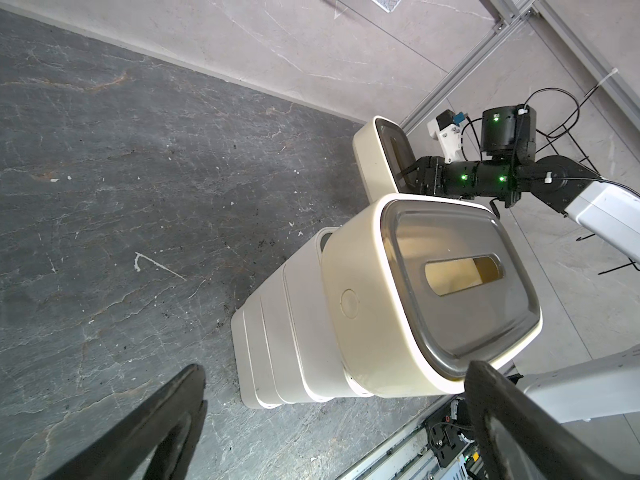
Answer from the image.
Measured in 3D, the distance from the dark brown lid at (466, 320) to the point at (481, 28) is 0.845 m.
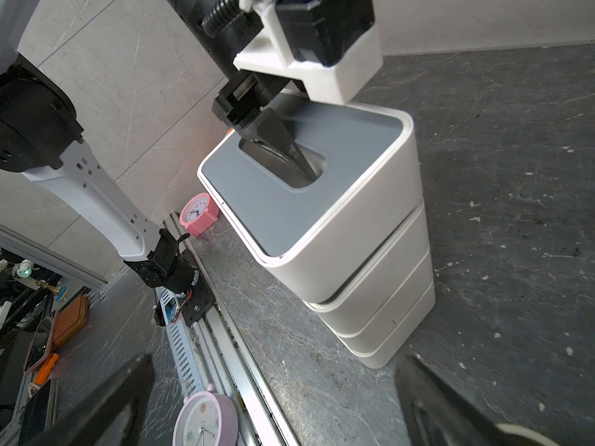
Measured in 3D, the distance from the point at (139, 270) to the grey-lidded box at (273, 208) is 0.383 m.
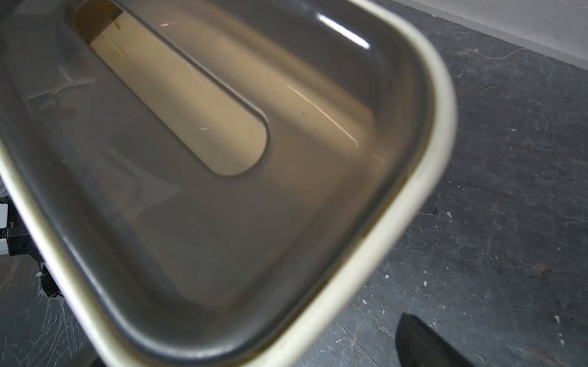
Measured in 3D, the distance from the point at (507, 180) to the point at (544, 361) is 0.223 m.
